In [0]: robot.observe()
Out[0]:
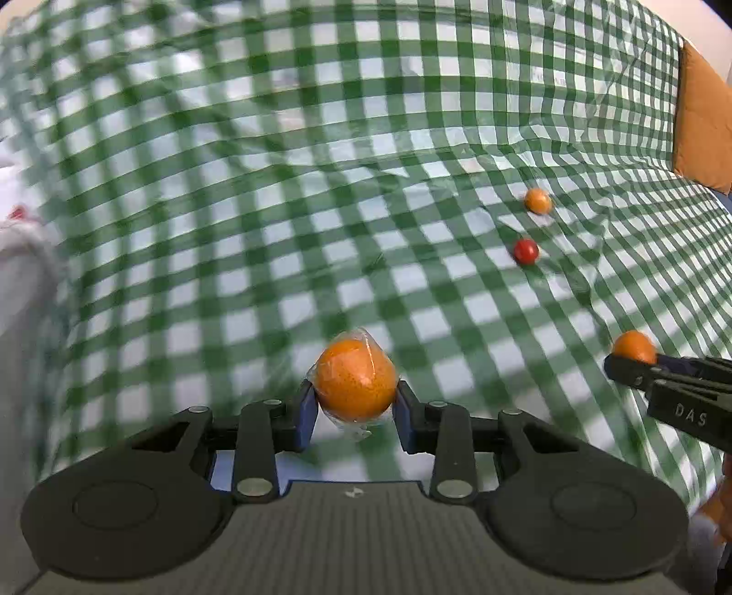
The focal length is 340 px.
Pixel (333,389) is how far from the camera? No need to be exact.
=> That's 128 mm.
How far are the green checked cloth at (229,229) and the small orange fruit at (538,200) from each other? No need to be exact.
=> approx 410 mm
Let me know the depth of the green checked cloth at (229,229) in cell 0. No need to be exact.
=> I'd estimate 389 mm.
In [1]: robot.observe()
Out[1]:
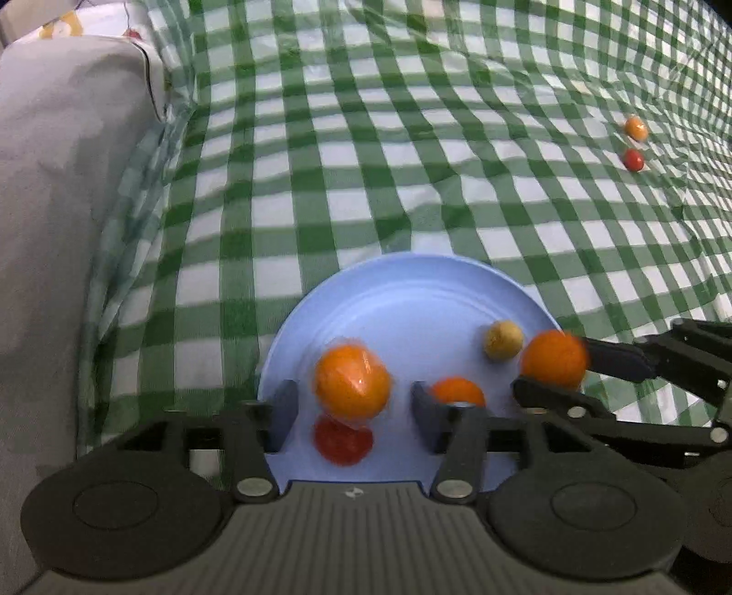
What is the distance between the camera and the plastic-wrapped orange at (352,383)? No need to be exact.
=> About 126 mm from the camera.
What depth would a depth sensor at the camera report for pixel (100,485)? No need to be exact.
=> I'd say 47 mm.
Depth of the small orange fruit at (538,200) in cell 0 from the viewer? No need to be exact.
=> Approximately 405 mm.
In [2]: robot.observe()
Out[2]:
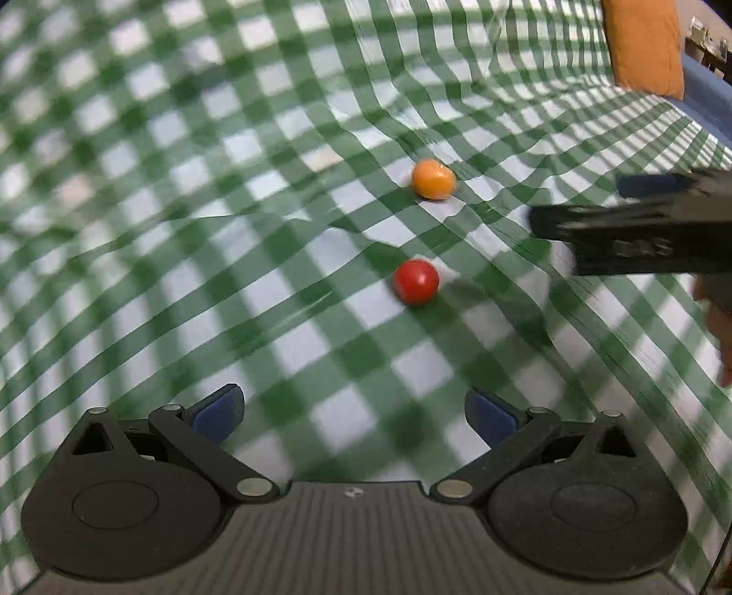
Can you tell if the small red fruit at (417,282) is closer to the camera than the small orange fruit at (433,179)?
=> yes
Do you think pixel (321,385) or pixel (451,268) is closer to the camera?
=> Pixel (321,385) is in front.
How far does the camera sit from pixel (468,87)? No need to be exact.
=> Close to 357 mm.
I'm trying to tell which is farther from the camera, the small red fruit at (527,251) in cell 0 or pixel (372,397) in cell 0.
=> Looks like the small red fruit at (527,251) in cell 0.
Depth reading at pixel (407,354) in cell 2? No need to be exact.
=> Around 213 mm.
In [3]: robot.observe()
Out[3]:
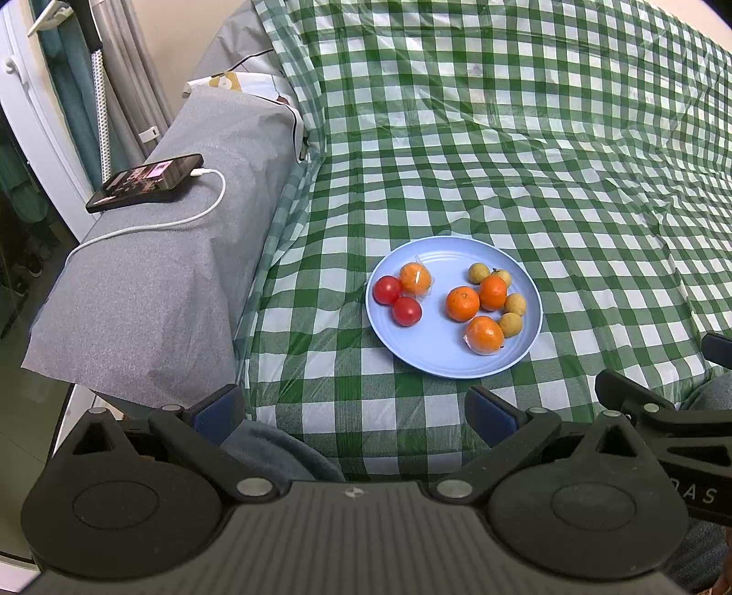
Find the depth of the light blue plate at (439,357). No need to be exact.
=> About 331 mm from the camera.
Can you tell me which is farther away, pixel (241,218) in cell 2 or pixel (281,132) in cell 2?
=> That's pixel (281,132) in cell 2.
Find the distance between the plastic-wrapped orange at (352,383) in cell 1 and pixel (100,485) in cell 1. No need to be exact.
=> Around 94 mm.
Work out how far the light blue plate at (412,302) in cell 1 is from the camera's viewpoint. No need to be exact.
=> I'd say 217 mm.
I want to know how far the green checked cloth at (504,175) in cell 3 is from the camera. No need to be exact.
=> Approximately 517 mm.
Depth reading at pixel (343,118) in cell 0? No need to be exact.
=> Somewhere near 413 mm.
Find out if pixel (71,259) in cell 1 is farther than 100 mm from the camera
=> yes
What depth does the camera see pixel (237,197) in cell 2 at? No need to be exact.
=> 288 mm or so.
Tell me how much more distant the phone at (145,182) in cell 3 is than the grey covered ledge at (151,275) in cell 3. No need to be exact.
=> The gap is 51 mm.
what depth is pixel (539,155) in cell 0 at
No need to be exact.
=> That's 471 mm.
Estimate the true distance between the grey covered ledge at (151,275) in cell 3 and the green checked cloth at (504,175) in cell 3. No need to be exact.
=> Estimated: 543 mm.
